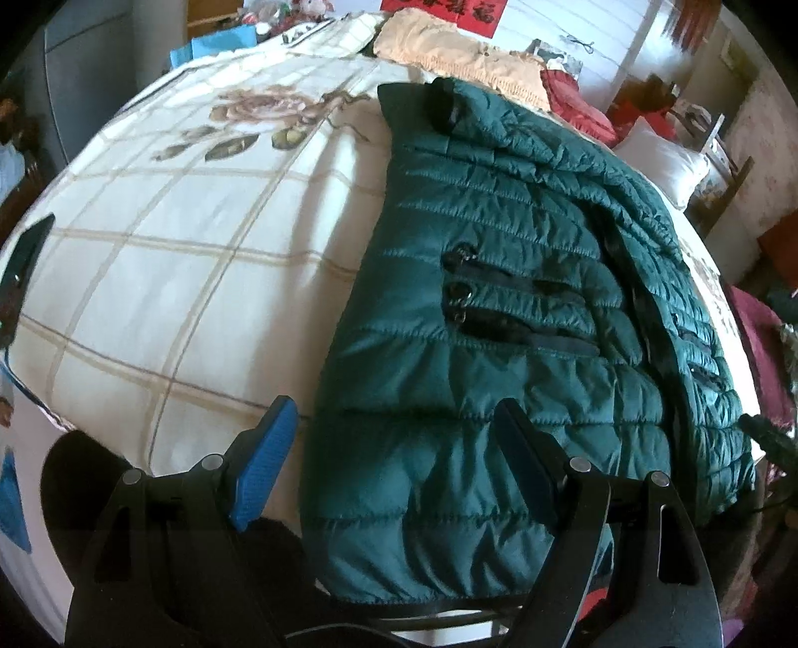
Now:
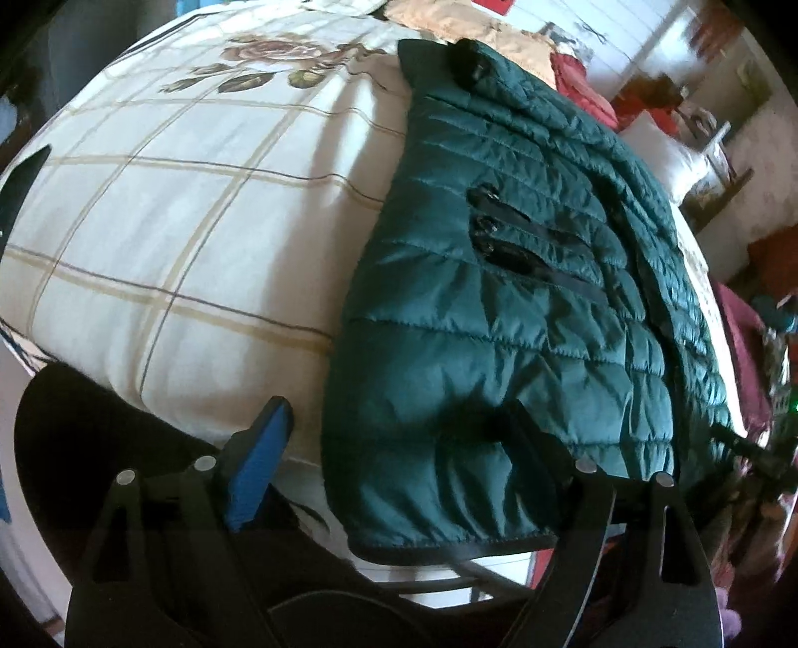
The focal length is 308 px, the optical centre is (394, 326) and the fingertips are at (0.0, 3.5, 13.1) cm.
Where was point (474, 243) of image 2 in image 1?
[446, 315]
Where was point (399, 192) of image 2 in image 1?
[369, 270]
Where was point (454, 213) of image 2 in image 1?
[426, 285]
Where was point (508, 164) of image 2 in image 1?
[489, 214]
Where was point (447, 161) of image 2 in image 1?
[420, 226]
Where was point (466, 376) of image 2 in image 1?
[429, 460]
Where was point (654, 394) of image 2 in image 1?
[647, 446]
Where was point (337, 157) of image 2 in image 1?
[314, 230]
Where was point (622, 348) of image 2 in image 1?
[609, 404]
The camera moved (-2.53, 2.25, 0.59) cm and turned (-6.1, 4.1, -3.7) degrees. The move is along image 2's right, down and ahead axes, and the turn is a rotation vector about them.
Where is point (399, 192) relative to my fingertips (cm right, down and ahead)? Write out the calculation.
Same point in image 1: (369, 270)
Lens distortion: small
With the camera's turn undone = (369, 270) rotated by (6.1, -4.1, 3.7) degrees = (351, 232)
Parallax in x = 351 - 399 = -48 px
Pixels from centre = 351 - 394 = -43 px
Depth = (focal length * move right - pixels from centre * move ahead) / parallax = (308 * (-2.53) - (-43) * 0.59) / (-48) = (-779.24 - (-25.37)) / (-48) = -753.87 / (-48) = 15.7 cm
Right of the camera ≈ 0.3 cm
Down from the camera ≈ -7.3 cm
Offset = (right, down, depth) - fingertips = (0.3, -7.3, 15.7) - (0.0, 3.5, 13.1) = (0.3, -10.8, 2.6) cm
Is that point where the fingertips would close? no
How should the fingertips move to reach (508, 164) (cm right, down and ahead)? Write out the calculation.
Same point in image 1: (489, 214)
Lens distortion: too large to triangulate
Estimated depth ≈ 20.1 cm
Right of the camera ≈ 8.8 cm
Down from the camera ≈ -12.5 cm
Offset = (right, down, depth) - fingertips = (8.8, -12.5, 20.1) - (0.0, 3.5, 13.1) = (8.8, -16.0, 7.0) cm
Is that point where the fingertips would close? no
